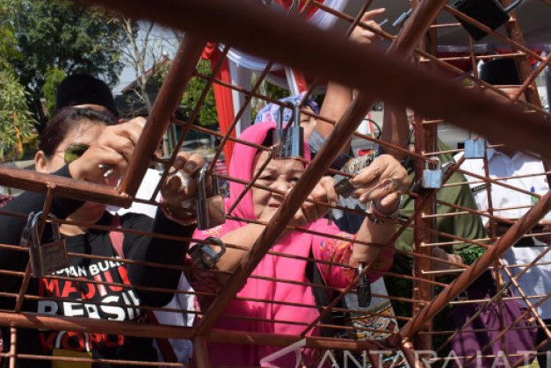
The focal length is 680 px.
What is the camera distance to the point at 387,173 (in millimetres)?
1360

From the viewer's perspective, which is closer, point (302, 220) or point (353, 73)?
point (353, 73)

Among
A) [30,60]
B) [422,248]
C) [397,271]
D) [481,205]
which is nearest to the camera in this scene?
[422,248]

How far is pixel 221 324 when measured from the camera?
1787 mm

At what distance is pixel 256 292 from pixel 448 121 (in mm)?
1489

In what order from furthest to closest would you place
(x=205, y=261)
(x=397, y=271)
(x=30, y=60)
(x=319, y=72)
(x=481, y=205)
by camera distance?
(x=30, y=60), (x=481, y=205), (x=397, y=271), (x=205, y=261), (x=319, y=72)

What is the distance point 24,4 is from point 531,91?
6.10 meters

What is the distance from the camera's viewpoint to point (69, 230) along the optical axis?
1.77m

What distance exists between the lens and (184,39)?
3.03 feet

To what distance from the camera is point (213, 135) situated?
113 cm

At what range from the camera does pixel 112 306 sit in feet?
5.19

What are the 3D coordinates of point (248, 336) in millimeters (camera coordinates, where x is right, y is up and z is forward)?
(-60, -336, 1499)

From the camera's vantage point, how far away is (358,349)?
64.9 inches

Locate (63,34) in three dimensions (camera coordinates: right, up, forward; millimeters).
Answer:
(-6130, 4325, 19891)

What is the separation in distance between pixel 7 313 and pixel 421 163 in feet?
3.05

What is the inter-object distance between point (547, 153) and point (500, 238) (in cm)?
120

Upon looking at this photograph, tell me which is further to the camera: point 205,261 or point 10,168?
point 205,261

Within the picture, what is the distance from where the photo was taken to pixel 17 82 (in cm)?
618

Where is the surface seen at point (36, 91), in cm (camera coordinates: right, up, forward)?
(-683, 264, 1965)

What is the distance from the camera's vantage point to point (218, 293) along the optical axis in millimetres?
1407

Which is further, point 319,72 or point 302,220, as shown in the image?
point 302,220

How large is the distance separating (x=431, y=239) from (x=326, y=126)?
2.61 ft

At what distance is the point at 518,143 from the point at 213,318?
114cm
